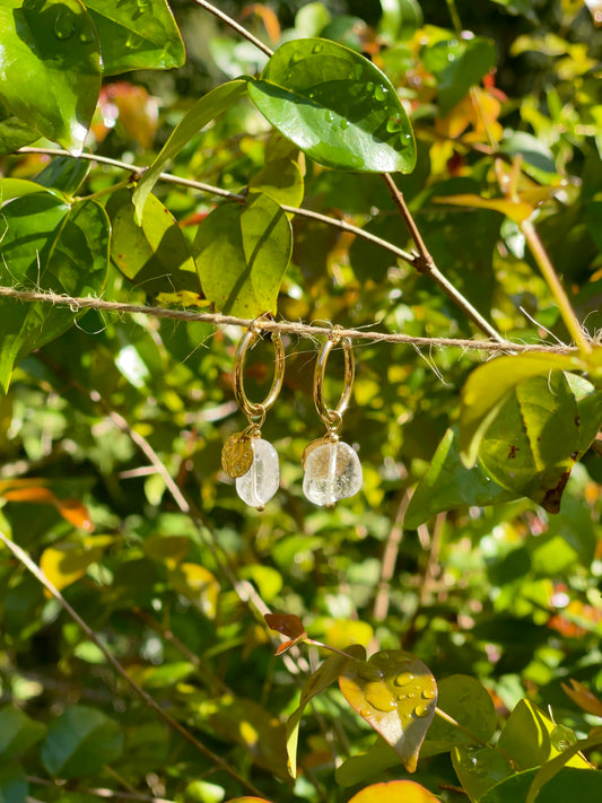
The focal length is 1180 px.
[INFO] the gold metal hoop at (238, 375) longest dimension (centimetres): 2.1
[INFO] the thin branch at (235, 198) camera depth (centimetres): 27.1
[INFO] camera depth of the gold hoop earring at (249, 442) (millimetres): 256
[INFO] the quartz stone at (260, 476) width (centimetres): 0.9
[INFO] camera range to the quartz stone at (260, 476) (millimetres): 255
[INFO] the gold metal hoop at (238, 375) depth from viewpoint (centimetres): 25.5
